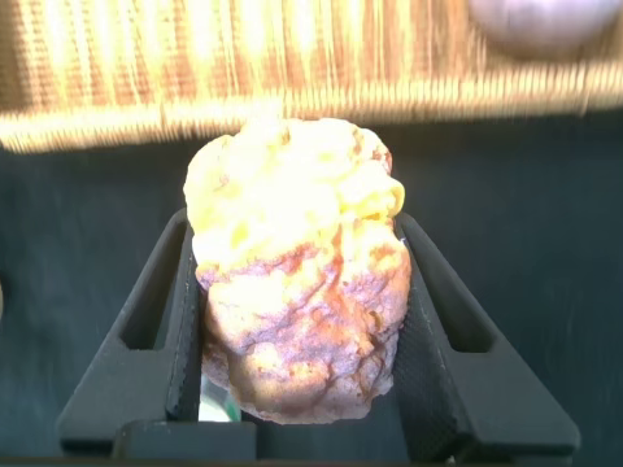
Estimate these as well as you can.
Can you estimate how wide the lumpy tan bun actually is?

4.6 centimetres.

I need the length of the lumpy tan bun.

7.2 centimetres.

